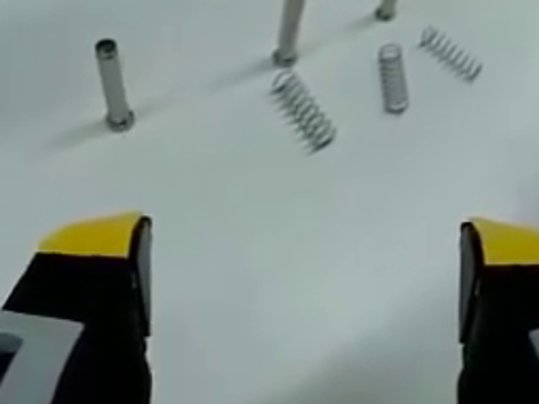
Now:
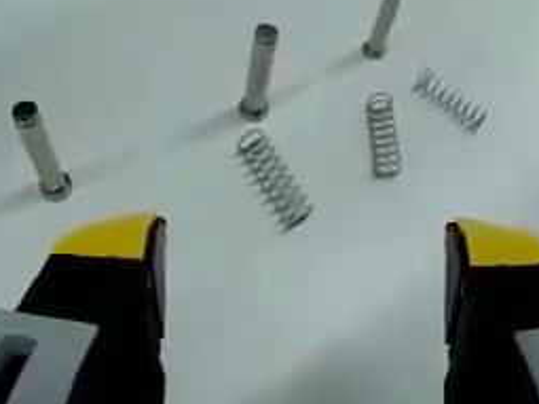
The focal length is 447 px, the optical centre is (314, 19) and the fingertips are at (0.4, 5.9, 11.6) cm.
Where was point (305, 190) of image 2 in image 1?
[330, 119]
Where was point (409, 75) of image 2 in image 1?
[415, 34]
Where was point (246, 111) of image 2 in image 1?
[278, 59]
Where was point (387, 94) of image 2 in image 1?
[397, 45]
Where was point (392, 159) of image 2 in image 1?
[401, 98]
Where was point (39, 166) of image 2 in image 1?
[109, 98]
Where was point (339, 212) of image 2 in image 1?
[357, 140]
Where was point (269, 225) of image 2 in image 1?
[299, 148]
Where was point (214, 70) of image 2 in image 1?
[244, 29]
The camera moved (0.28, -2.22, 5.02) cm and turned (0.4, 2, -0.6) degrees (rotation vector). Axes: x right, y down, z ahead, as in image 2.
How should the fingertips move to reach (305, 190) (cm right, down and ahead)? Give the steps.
In image 1: (330, 119)
Lens distortion: too large to triangulate
Depth ≈ 21.2 cm
Right of the camera ≈ -0.4 cm
Down from the camera ≈ 8.5 cm
Offset = (right, down, depth) − fingertips = (-0.4, 8.5, 21.2) − (0.4, 5.9, 11.6) = (-0.8, 2.6, 9.6) cm
Between the fingers? no
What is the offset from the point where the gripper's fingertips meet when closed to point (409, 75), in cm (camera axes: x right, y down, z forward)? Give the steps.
In image 1: (415, 34)
Lens distortion: small
Without the rotation = (415, 34) rotated by (-0.4, -2, 0.6) degrees = (399, 38)
Shift in y = 38 − 75 = -37 px
Pixels from centre = 38 − 19 = 19 px
Depth = (focal length × move down − pixels from centre × move ahead) ÷ shift = (447 × (-2.22) − 19 × 5.02) ÷ (-37) = (-992.34 − 95.38) ÷ (-37) = -1087.72 ÷ (-37) = 29.4 cm
Right of the camera = (x − centre x) × depth ÷ focal length = (409 − 314) × 29.4 ÷ 447 = 6.2 cm
Down from the camera = (y − centre y) × depth ÷ focal length = (75 − 19) × 29.4 ÷ 447 = 3.7 cm
Offset = (right, down, depth) − fingertips = (6.2, 3.7, 29.4) − (0.4, 5.9, 11.6) = (5.8, -2.2, 17.8) cm
Between the fingers? no
